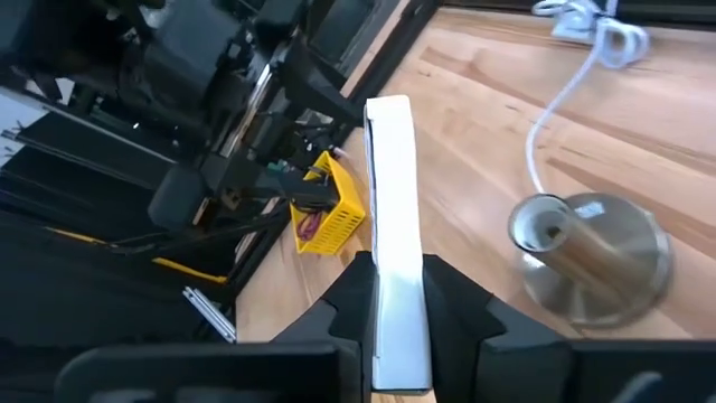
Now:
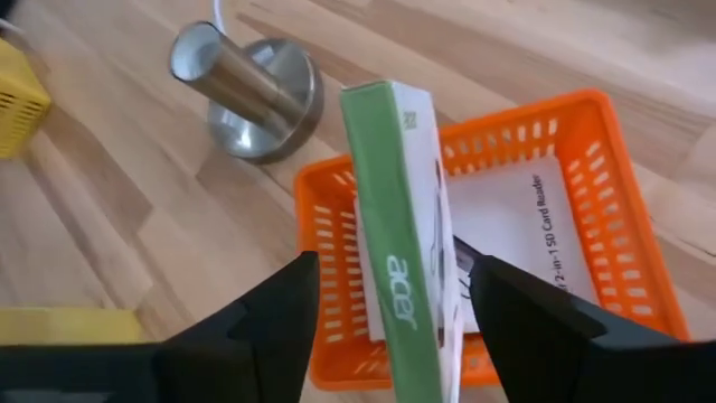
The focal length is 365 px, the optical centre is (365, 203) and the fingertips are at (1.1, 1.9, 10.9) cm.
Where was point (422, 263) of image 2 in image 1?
out of view
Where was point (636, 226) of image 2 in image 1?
out of view
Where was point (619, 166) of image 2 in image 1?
out of view
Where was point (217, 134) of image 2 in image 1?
[524, 281]
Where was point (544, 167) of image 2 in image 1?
out of view
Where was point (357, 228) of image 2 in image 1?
out of view
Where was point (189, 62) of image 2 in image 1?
[526, 225]
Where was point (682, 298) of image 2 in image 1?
out of view
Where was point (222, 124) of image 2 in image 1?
[528, 272]
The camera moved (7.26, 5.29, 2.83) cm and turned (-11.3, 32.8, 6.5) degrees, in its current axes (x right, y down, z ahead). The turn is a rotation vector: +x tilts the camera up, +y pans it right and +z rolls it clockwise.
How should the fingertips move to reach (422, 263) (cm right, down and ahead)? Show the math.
Match in image 1: out of view, so can't triangulate
Estimated depth ≈ 8.5 cm
Right of the camera = (x - centre x) × depth / focal length = (422 - 365) × 8.5 / 365 = 1.3 cm
Down from the camera = (y - centre y) × depth / focal length = (263 - 203) × 8.5 / 365 = 1.4 cm
Offset = (right, down, depth) - fingertips = (1.3, 1.4, 8.5) - (1.1, 1.9, 10.9) = (0.2, -0.5, -2.4) cm
Is that point where the fingertips would close? maybe
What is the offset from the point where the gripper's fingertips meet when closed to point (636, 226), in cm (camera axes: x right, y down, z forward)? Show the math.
Match in image 1: out of view, so can't triangulate
Estimated depth ≈ 13.9 cm
Right of the camera = (x - centre x) × depth / focal length = (636 - 365) × 13.9 / 365 = 10.3 cm
Down from the camera = (y - centre y) × depth / focal length = (226 - 203) × 13.9 / 365 = 0.9 cm
Offset = (right, down, depth) - fingertips = (10.3, 0.9, 13.9) - (1.1, 1.9, 10.9) = (9.2, -1.0, 3.0) cm
Is that point where the fingertips would close? no
